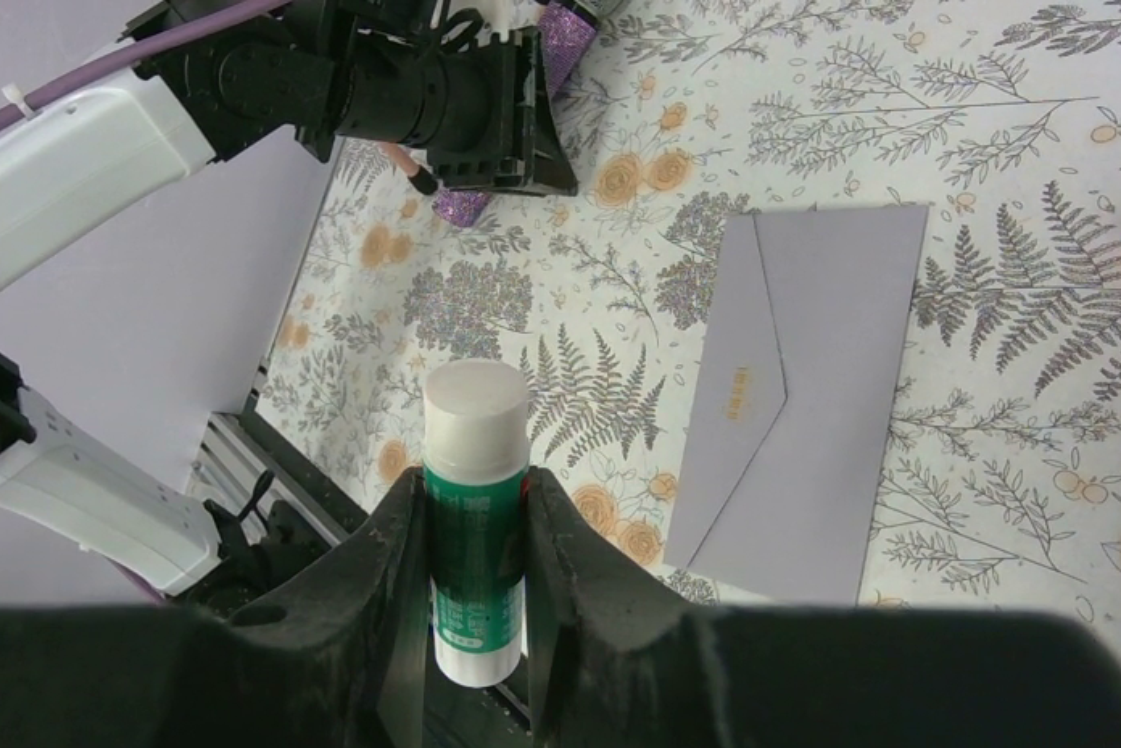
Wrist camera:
Now find how far the envelope seen at (809, 313) is from the small white cap seen at (477, 387). Round it. 34 cm
When you look at this picture and think about how far things are from the camera, which would you say is nearer, the small white cap seen at (477, 387) or the purple glitter microphone? the small white cap
